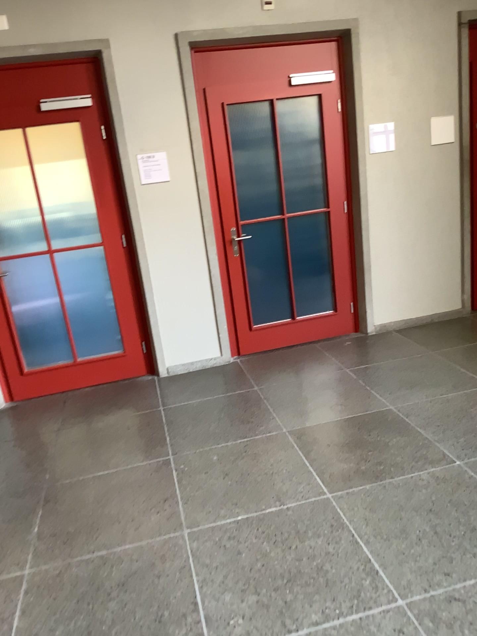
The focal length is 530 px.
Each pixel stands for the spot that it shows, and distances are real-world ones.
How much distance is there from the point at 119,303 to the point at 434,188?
9.08 feet

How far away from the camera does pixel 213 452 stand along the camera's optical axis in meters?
3.01

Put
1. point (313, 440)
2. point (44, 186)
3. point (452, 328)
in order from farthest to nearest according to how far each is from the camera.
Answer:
point (452, 328) → point (44, 186) → point (313, 440)

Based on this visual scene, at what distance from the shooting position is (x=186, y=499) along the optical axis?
2605 mm

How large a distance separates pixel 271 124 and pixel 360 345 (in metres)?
1.91

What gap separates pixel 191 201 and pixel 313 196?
3.33 feet

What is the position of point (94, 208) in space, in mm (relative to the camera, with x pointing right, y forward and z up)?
(-1070, 3902, 792)

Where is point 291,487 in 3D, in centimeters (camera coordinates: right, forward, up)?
(25, 260, -84)

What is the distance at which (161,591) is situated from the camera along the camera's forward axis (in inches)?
80.9

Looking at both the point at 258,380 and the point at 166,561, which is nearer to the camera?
the point at 166,561

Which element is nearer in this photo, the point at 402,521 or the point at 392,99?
the point at 402,521

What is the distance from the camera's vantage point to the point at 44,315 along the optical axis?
4.01m

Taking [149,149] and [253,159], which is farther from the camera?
[253,159]

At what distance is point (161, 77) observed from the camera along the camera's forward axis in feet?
12.3

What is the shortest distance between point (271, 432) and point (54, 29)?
2982 mm

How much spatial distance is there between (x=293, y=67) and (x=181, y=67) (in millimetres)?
860

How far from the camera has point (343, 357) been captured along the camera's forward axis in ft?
13.7

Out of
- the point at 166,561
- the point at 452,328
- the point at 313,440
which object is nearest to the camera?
the point at 166,561

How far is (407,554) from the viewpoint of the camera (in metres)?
2.09

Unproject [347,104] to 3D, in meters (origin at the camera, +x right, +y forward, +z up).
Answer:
(0.84, 4.12, 1.65)

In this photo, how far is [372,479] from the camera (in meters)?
2.58

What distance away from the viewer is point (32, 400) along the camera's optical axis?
13.4ft

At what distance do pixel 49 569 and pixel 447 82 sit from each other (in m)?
4.34
